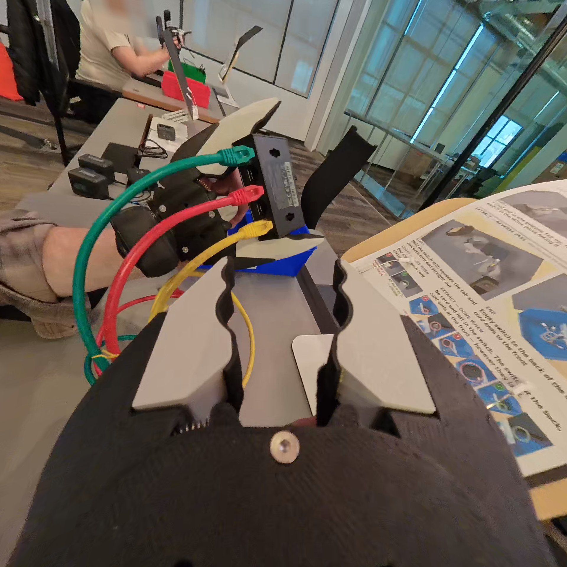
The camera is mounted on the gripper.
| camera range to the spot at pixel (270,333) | 458mm. |
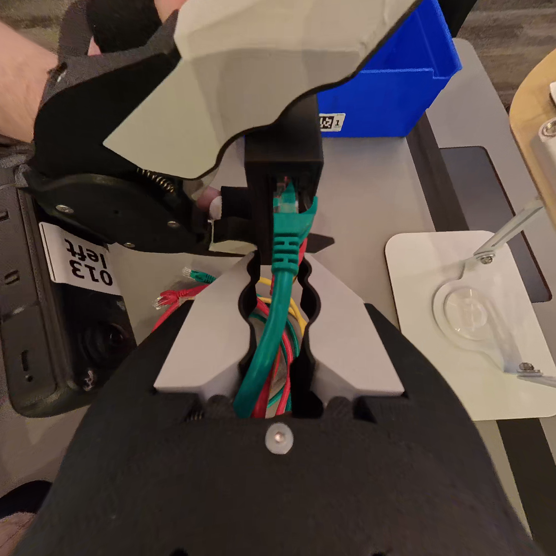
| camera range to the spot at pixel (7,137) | 160mm. |
